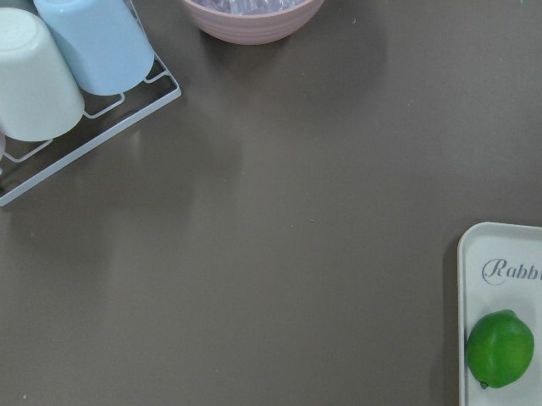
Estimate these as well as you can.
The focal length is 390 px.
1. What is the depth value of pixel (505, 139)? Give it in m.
That's 0.444 m.
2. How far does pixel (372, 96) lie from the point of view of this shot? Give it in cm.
45.3 cm, roughly.
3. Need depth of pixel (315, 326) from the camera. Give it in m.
Pixel (315, 326) sits about 0.388 m away.
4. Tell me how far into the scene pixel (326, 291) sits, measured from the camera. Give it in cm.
39.7 cm.
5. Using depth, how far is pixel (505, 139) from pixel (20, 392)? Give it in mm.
It comes to 563 mm.
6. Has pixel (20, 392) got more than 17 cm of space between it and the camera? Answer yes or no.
Yes.
